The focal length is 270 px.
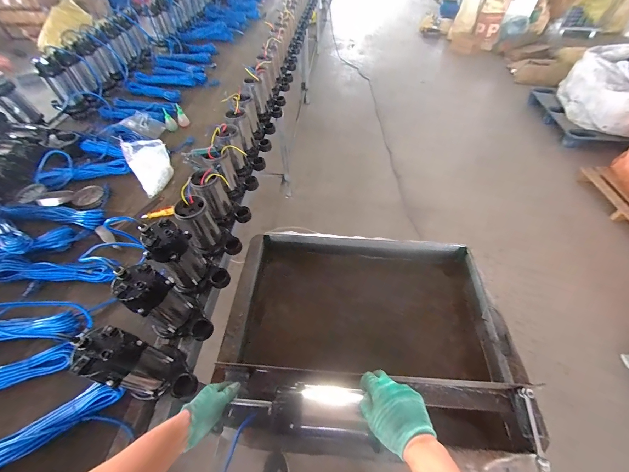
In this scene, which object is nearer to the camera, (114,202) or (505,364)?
(505,364)

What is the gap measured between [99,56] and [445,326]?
2.270m

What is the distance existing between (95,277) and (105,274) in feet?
0.106

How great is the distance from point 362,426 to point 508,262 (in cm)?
217.6

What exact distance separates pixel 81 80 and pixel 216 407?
5.969ft

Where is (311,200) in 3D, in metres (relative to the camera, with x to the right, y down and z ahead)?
(-0.022, -0.301, 2.265)

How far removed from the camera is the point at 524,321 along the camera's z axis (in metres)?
1.624

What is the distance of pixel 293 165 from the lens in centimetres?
230.8

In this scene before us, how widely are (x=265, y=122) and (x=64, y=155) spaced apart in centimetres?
84.7

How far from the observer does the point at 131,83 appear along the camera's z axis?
5.279 ft

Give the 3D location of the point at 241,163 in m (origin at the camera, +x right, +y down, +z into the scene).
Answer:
(-0.302, -0.298, 1.103)

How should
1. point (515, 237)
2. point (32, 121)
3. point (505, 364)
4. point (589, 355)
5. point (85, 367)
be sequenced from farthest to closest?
point (515, 237)
point (589, 355)
point (32, 121)
point (505, 364)
point (85, 367)

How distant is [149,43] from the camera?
75.54 inches

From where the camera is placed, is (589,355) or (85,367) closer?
(85,367)

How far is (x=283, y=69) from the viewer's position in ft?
5.535

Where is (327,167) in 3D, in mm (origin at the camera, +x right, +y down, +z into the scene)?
(118, -605, 2379)

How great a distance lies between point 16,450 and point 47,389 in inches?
6.51

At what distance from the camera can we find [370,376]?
0.510 m

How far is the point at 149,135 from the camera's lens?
134.9 centimetres

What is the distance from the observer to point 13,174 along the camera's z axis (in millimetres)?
1206

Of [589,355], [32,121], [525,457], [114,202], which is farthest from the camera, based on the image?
[589,355]

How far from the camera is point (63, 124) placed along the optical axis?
148.8 centimetres
